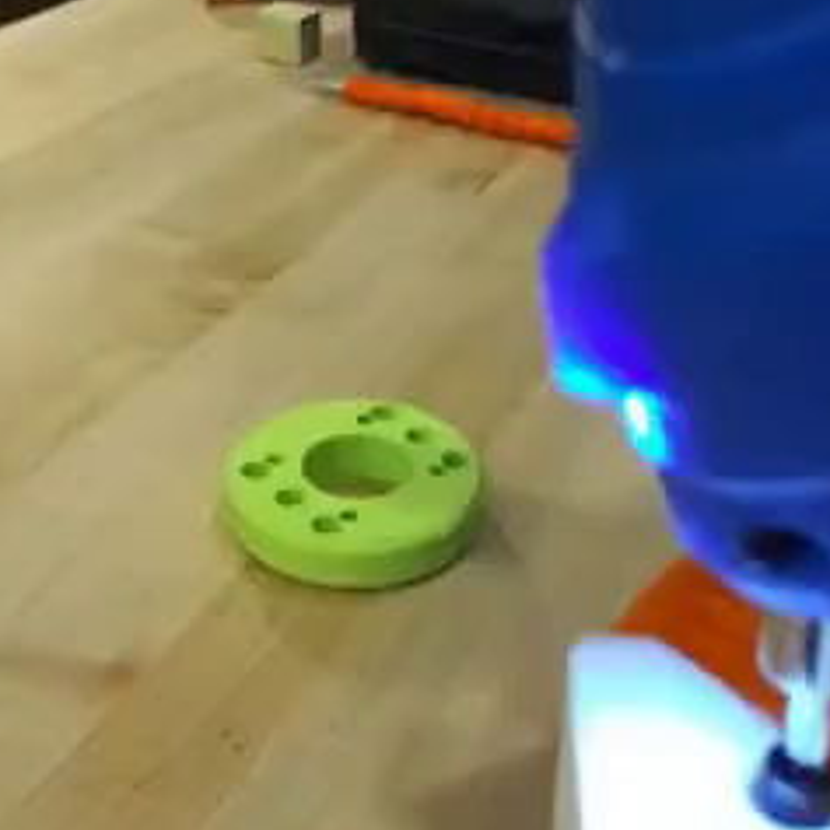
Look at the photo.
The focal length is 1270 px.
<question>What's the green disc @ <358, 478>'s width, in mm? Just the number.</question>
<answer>85</answer>
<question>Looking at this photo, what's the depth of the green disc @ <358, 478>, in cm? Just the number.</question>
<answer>45.6</answer>
